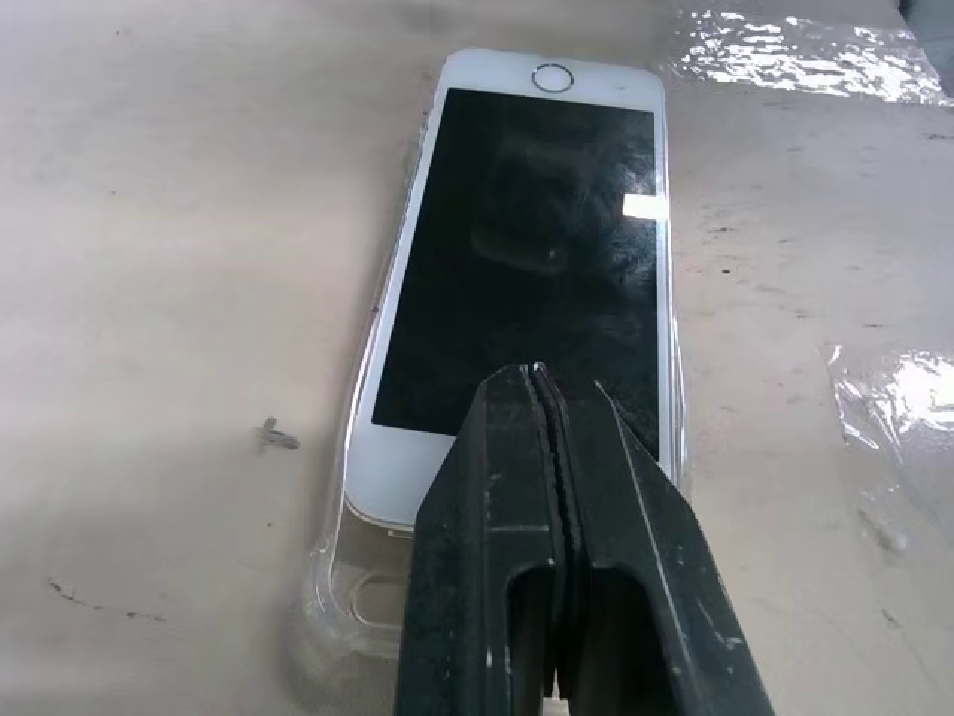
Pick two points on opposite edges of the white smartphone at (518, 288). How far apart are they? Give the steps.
Actual size ≈ 5.5 cm
Edges: (385, 288), (670, 288)
Apparent size = 670 - 385 = 285 px
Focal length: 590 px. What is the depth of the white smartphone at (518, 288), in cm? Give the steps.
Depth = focal length · actual size / apparent size = 590 · 5.5 / 285 = 11.4 cm
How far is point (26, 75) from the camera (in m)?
0.147
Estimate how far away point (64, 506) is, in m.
0.093
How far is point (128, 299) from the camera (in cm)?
11.5
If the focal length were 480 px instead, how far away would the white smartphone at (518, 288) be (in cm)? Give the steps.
Depth = focal length · actual size / apparent size = 480 · 5.5 / 285 = 9.3 cm
